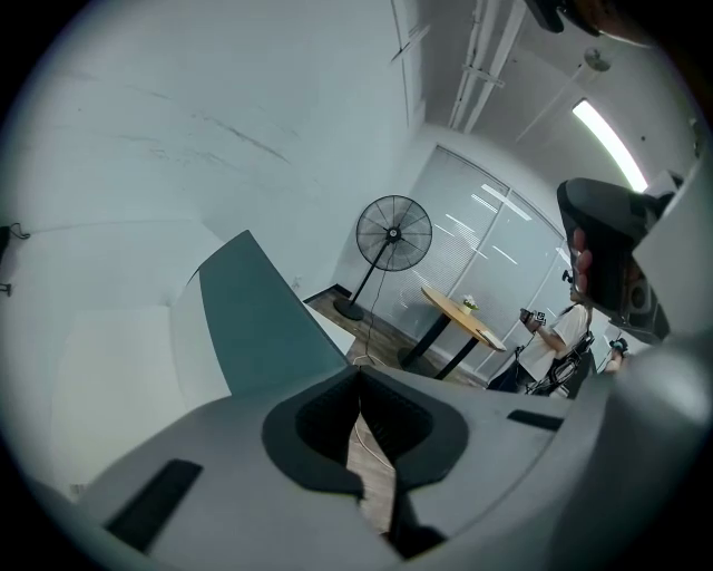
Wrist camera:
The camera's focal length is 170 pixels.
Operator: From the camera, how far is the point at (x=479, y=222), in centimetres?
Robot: about 176.4 centimetres
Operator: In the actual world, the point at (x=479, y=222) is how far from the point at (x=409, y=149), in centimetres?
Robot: about 125.5 centimetres
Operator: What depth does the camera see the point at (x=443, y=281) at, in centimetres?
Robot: about 206.2 centimetres
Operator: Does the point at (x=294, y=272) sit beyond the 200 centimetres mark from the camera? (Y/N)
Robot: N
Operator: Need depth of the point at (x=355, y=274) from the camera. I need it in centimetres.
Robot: about 226.1 centimetres
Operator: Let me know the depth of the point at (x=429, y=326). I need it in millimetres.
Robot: about 2238 millimetres
